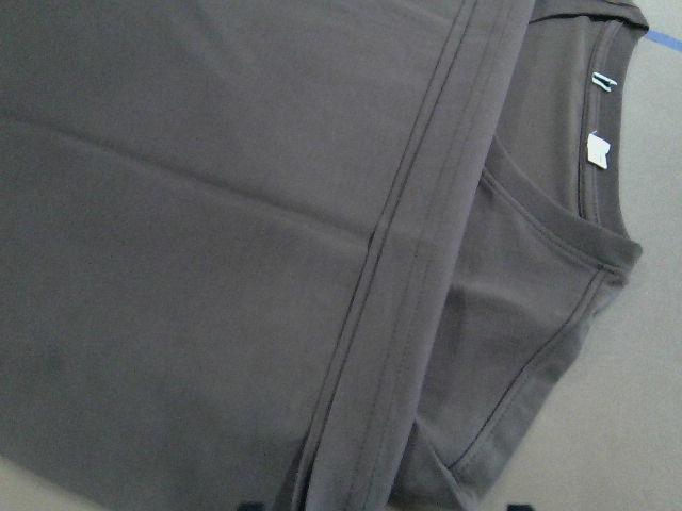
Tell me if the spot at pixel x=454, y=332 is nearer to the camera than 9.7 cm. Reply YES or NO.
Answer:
NO
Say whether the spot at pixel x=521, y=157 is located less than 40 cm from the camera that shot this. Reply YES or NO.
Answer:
YES
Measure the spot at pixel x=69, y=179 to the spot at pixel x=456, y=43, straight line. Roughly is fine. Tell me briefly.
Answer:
Around 22 cm.
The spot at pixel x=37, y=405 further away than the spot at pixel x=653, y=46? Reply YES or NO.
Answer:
NO
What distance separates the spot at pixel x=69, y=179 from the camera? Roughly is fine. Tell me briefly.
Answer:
21 cm from the camera.
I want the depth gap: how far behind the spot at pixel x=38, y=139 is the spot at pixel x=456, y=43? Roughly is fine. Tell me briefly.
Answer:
by 7 cm
